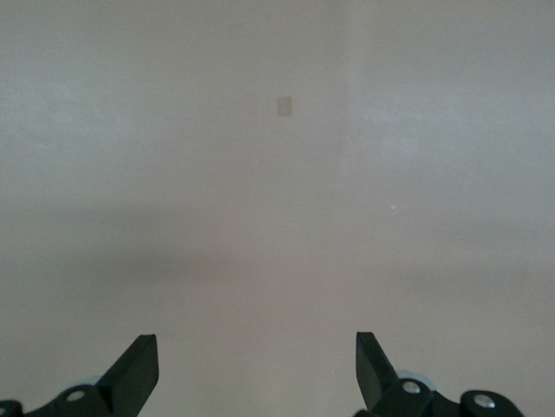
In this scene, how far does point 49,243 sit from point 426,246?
63.9 centimetres

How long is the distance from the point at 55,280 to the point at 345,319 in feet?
1.660

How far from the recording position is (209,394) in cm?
61.1

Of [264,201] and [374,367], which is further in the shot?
[264,201]

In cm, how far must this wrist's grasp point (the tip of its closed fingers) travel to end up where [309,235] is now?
41.1

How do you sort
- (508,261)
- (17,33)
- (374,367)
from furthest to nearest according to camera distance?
1. (508,261)
2. (17,33)
3. (374,367)

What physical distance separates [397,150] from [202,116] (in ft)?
1.056

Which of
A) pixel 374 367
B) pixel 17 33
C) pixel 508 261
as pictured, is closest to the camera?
pixel 374 367

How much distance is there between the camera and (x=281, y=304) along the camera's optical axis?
588mm

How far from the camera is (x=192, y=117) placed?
0.534 meters

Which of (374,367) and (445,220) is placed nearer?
(374,367)

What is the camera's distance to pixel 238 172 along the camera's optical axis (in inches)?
21.66

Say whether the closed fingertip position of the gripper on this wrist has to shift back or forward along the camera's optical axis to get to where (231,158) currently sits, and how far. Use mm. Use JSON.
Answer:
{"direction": "forward", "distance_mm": 382}

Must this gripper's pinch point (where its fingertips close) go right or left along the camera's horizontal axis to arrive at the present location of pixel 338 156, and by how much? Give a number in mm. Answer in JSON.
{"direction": "right", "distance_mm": 106}

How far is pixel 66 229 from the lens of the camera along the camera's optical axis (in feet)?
1.821

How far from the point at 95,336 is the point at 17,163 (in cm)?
31.6

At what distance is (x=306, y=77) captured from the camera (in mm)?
530

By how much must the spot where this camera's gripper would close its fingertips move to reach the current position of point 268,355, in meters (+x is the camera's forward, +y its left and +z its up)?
(0.438, 0.011, -0.195)

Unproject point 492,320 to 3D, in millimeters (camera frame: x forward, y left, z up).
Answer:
(606, -387, -196)

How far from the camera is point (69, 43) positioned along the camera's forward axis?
0.511 metres

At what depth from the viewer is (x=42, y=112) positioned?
1.723 feet

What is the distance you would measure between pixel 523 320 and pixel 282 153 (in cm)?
53.2

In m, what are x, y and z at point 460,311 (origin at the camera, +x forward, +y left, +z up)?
(0.601, -0.324, -0.178)

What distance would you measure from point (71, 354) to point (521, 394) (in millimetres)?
832

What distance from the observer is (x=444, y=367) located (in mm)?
617

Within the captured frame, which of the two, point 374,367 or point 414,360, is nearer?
point 374,367

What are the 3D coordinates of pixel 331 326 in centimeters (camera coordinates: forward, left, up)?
(59.7, -9.2, -20.3)
